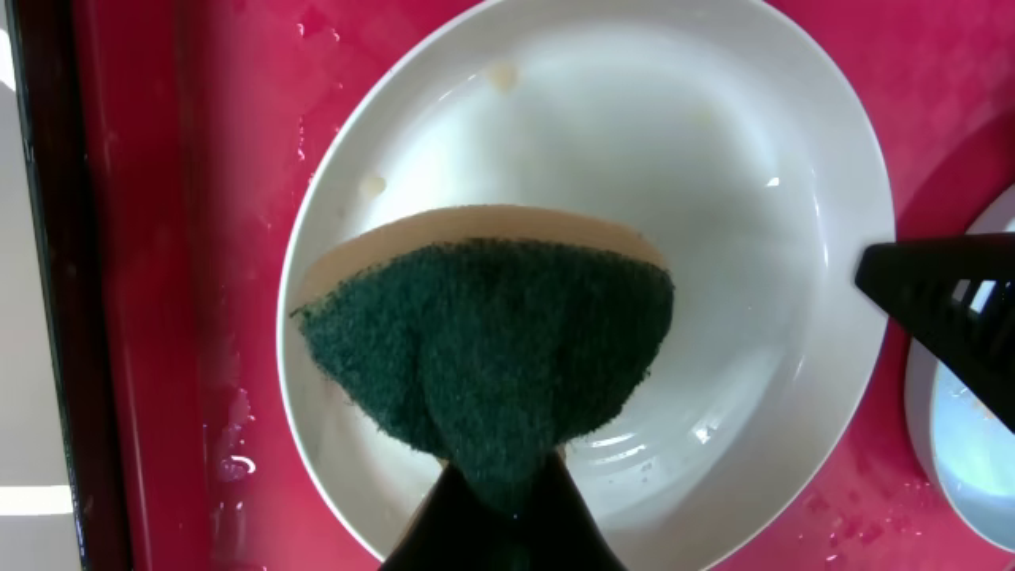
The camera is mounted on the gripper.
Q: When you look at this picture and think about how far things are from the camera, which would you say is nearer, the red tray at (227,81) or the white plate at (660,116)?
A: The red tray.
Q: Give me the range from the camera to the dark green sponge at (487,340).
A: About 2.8 in.
